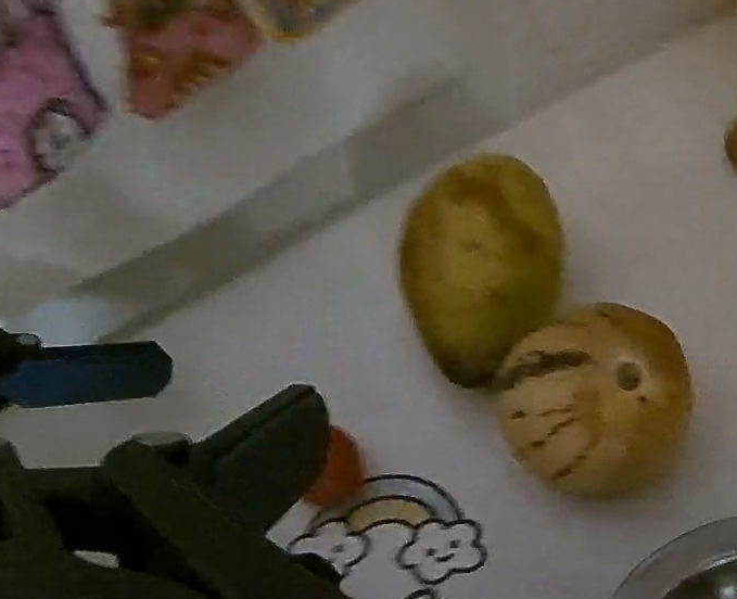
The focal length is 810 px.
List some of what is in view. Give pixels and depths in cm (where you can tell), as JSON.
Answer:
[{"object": "striped melon", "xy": [593, 402], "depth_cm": 18.5}, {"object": "green fruit", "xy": [481, 266], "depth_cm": 22.7}, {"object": "tomato", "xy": [340, 466]}]

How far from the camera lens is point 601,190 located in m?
0.292

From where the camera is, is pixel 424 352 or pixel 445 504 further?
pixel 424 352

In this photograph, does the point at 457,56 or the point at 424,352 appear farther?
the point at 457,56

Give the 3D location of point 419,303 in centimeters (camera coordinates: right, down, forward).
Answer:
(1.5, 0.1, 23.9)

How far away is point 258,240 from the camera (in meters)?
0.320

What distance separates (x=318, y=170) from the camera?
314 mm

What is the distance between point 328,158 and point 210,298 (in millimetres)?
72

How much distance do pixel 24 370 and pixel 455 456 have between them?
132 mm

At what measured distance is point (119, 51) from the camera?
24.5cm

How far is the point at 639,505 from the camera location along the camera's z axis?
0.665 ft

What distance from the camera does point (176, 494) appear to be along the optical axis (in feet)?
0.279

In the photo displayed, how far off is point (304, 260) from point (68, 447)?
0.117m

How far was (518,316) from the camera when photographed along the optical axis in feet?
0.755

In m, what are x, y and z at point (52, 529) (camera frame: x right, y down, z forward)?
(-0.033, 0.023, 0.076)

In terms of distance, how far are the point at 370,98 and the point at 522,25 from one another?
0.236 ft

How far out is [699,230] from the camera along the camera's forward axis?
0.261 m

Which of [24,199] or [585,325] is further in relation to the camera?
[24,199]
